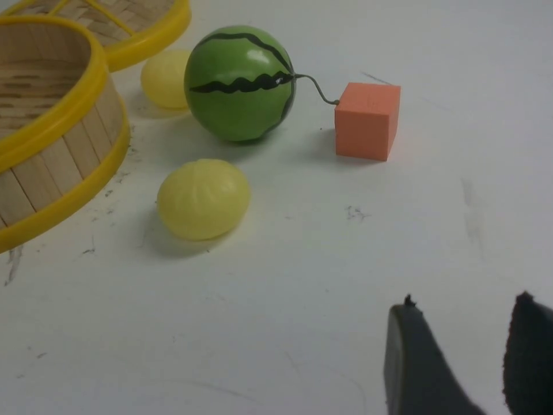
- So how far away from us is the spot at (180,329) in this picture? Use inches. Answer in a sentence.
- Seen from the camera, the spot at (180,329) lies at a depth of 10.7 inches.
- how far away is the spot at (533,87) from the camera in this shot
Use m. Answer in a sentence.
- The spot at (533,87) has a depth from the camera of 0.380 meters.
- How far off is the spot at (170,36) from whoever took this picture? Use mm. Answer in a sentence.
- The spot at (170,36) appears at a camera distance of 511 millimeters.
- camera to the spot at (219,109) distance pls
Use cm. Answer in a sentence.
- The spot at (219,109) sits 34.3 centimeters from the camera.
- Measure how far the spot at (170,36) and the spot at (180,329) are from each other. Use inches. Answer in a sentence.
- In the real scene, the spot at (170,36) and the spot at (180,329) are separated by 13.2 inches, point to point.
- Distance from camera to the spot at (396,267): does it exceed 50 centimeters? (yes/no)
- no
